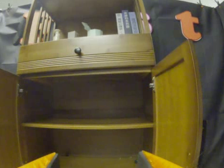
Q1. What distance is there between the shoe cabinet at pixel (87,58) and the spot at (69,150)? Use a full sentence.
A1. In the real scene, the shoe cabinet at pixel (87,58) and the spot at (69,150) are separated by 0.671 metres, point to point.

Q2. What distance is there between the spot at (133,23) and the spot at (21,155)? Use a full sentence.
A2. In the real scene, the spot at (133,23) and the spot at (21,155) are separated by 0.897 metres, point to point.

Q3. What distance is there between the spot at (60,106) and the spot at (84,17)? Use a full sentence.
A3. In the real scene, the spot at (60,106) and the spot at (84,17) are separated by 0.692 metres, point to point.

